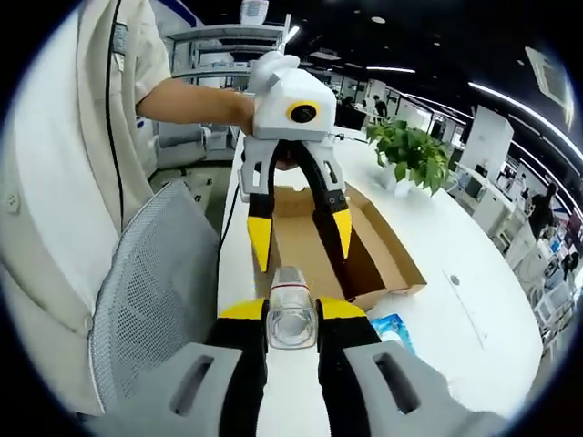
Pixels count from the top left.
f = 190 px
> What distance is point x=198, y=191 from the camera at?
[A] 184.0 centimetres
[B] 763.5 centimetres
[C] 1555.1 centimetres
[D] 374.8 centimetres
[A]
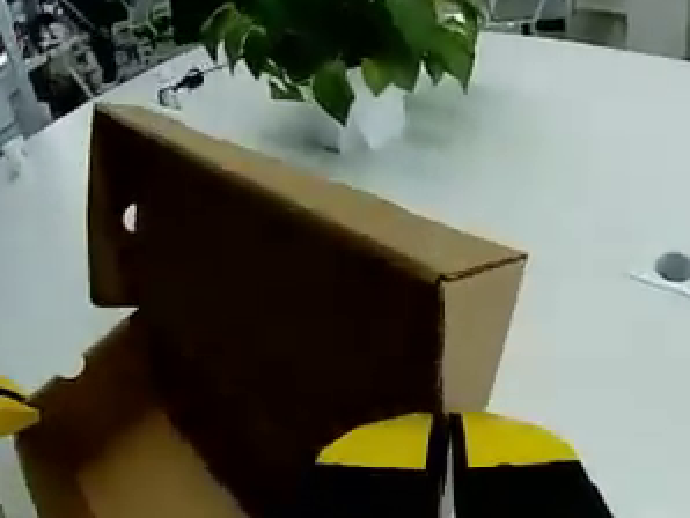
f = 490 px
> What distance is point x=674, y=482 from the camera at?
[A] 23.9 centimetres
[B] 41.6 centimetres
[A]
